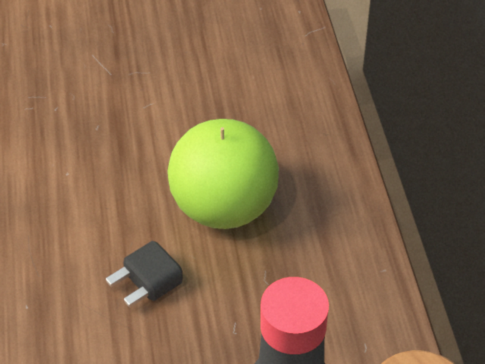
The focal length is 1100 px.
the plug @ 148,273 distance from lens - 75.7 cm
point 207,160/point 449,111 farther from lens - point 449,111
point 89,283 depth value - 77.6 cm
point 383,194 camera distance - 82.9 cm
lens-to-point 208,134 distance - 77.0 cm
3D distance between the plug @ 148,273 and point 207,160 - 8.8 cm
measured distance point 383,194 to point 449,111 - 86.5 cm
